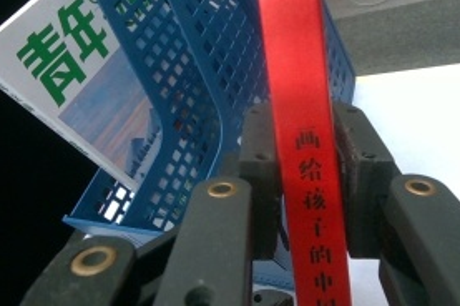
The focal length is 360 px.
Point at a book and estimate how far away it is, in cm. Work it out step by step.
Location: (50, 57)
Opposite edges: (19, 11), (150, 163)
Size in the image = √((150 - 19)² + (163 - 11)²) = 201 px
Physical size ≈ 17.9 cm
Distance = focal length · physical size / size in the image = 360 · 17.9 / 201 = 32.1 cm
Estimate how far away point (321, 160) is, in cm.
8.0
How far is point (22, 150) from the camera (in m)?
1.145
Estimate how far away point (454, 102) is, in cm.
36.7
